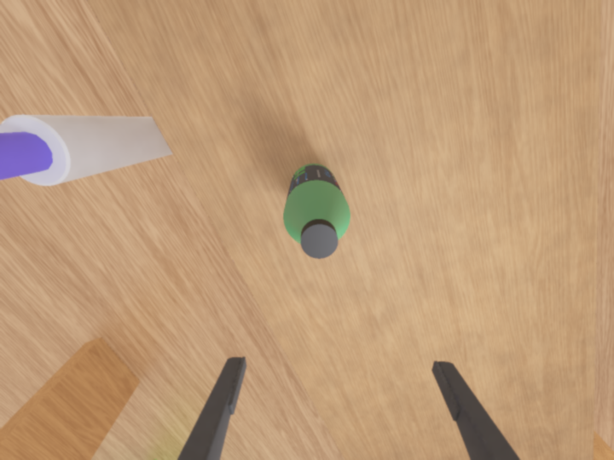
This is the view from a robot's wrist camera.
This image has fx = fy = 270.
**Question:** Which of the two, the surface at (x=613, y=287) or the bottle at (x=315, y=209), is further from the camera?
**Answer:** the surface at (x=613, y=287)

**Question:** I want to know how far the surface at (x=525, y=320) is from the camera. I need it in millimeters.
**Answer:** 483 millimeters

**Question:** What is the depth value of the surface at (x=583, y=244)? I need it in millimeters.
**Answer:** 426 millimeters

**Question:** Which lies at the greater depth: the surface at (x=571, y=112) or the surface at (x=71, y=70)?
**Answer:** the surface at (x=71, y=70)

